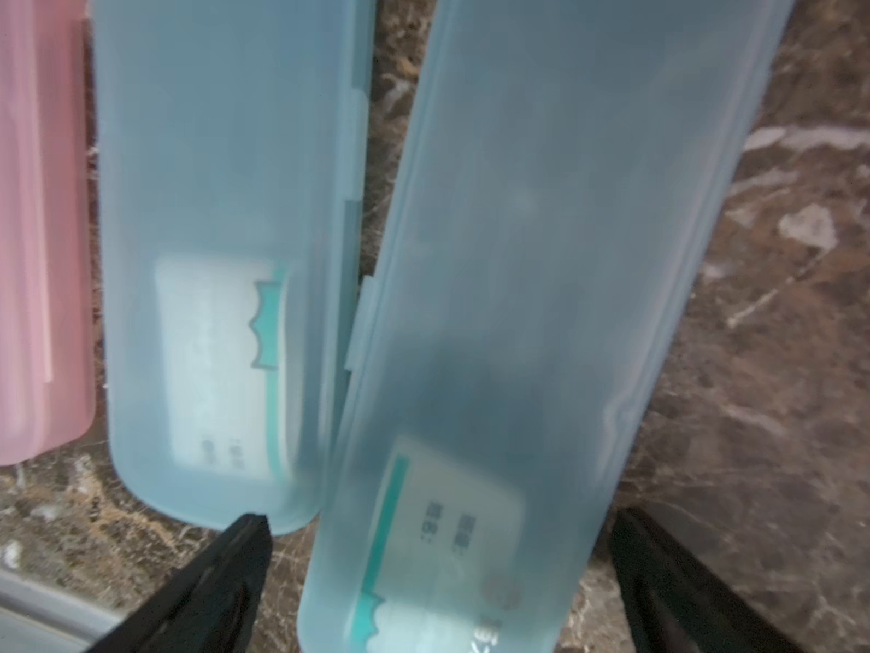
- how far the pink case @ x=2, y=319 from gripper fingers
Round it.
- 15 cm
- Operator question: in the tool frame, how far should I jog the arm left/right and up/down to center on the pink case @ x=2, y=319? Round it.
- 13 cm left; 4 cm up
